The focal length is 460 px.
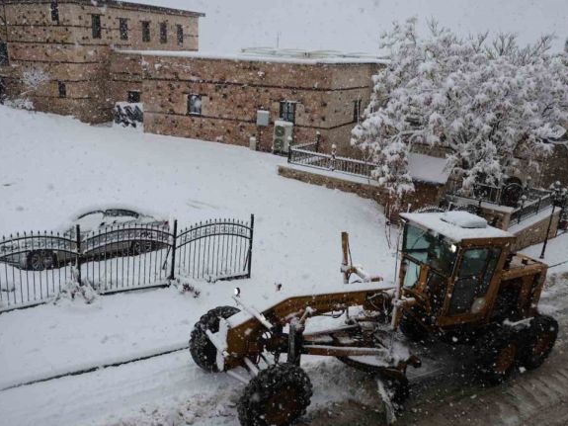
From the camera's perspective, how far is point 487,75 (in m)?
14.2

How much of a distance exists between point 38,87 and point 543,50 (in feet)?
81.8

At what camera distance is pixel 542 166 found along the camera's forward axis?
1855 centimetres

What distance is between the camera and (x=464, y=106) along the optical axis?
14201mm

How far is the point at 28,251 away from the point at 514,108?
13.5m

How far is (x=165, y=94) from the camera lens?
77.5ft

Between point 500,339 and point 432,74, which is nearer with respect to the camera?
point 500,339

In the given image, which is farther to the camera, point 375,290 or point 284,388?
point 375,290

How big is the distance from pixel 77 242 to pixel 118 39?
21.6 metres

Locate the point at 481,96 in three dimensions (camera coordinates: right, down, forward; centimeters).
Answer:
(565, -334, 1338)

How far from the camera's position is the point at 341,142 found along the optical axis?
22914 mm

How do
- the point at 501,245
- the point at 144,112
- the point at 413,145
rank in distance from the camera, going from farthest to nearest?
the point at 144,112
the point at 413,145
the point at 501,245

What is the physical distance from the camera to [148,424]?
20.5ft

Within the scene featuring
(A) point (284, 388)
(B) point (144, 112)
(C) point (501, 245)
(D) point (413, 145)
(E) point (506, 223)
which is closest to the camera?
(A) point (284, 388)

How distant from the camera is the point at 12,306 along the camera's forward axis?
838cm

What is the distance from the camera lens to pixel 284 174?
18.3 meters

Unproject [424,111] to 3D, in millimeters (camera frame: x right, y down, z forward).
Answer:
(4562, -3318, 15149)

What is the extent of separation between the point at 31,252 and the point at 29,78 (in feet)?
63.9

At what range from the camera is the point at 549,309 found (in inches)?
421

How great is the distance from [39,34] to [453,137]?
75.0ft

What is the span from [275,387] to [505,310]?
4.65 meters

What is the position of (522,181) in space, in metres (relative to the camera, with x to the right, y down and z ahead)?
(8.86, -1.18, 17.48)

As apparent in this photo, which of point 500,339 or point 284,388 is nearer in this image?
point 284,388
